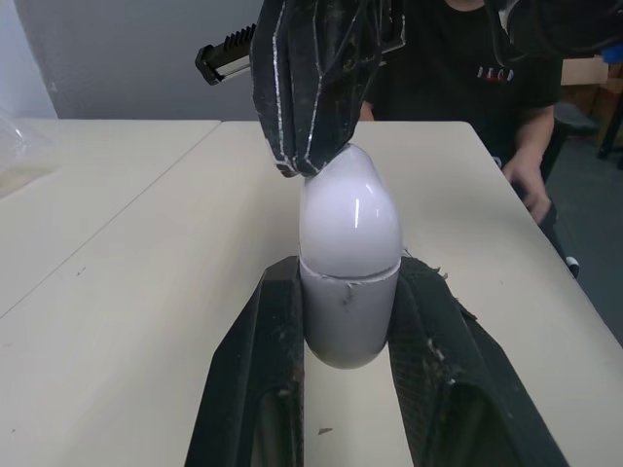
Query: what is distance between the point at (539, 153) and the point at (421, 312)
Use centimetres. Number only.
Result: 94.8
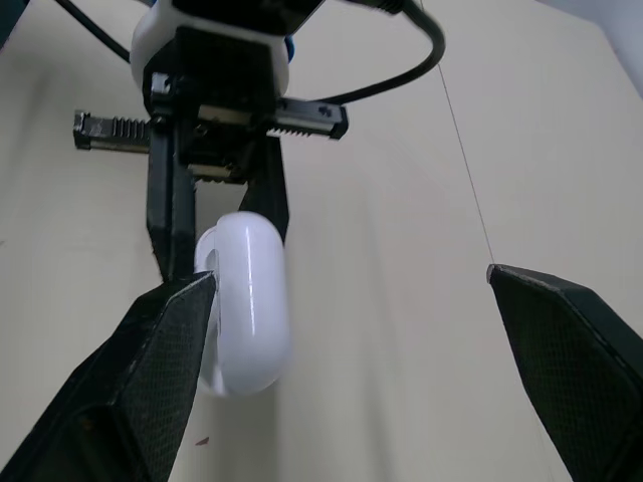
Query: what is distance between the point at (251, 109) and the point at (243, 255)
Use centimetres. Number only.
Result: 5.8
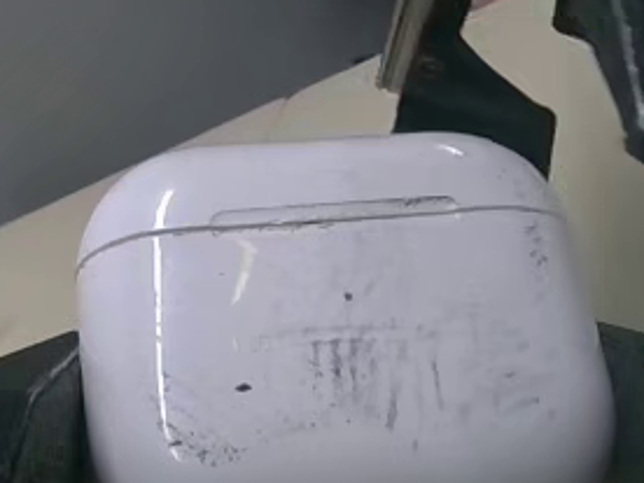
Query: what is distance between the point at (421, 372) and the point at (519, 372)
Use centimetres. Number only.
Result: 0.9
